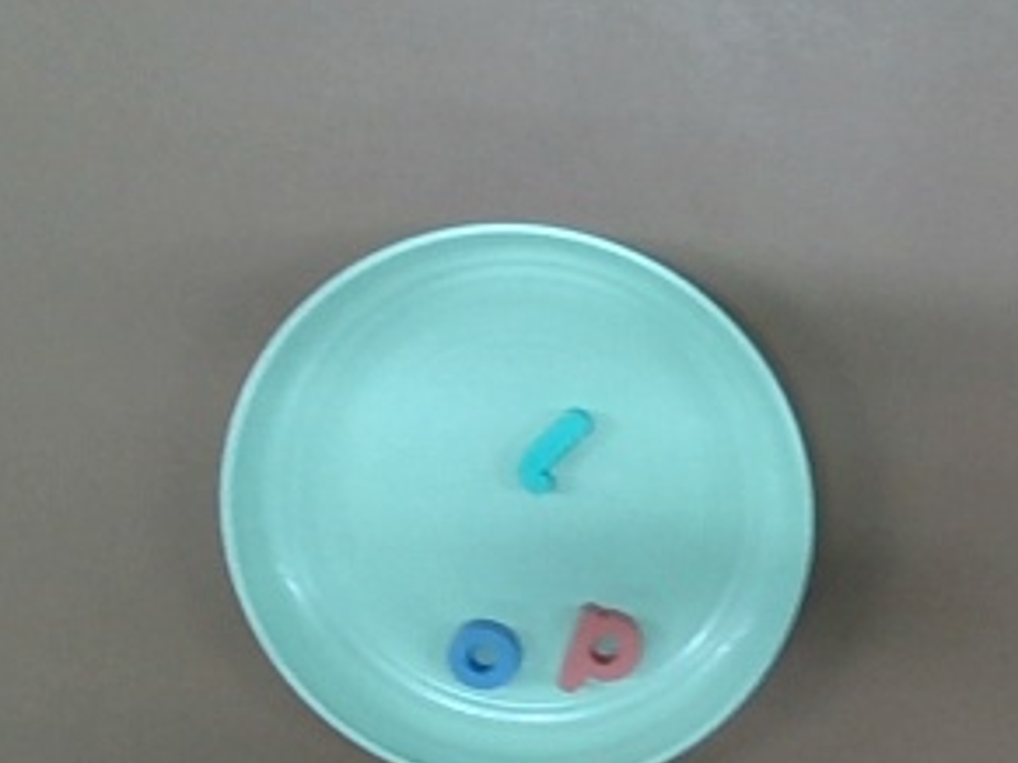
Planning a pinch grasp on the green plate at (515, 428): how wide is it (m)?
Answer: 0.198 m
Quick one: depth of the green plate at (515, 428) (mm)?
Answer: 469 mm
